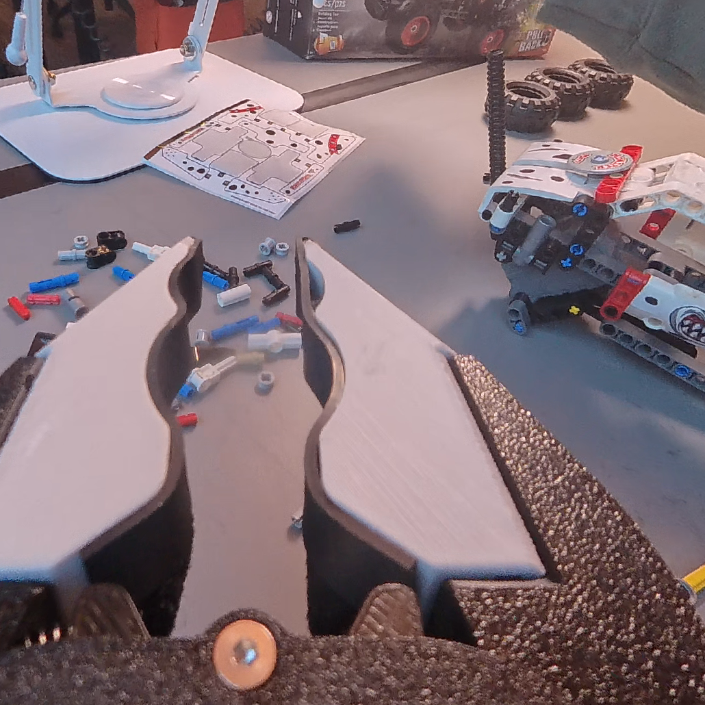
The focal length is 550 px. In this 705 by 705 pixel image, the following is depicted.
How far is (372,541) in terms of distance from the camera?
2.80 inches

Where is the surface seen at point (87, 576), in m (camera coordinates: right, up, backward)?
(-0.031, -0.026, -0.061)

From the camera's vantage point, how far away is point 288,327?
0.853ft

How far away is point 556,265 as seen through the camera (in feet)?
0.876

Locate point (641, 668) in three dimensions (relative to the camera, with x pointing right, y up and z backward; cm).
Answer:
(2.7, -3.1, -6.4)

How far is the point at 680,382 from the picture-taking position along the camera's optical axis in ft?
0.936

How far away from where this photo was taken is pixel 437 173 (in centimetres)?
39.1

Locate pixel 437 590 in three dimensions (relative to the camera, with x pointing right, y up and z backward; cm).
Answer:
(0.8, -2.7, -6.8)

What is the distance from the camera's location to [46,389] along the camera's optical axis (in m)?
0.081

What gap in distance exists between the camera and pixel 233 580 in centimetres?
18.0

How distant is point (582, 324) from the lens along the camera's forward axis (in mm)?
303

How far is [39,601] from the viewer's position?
5.8 centimetres
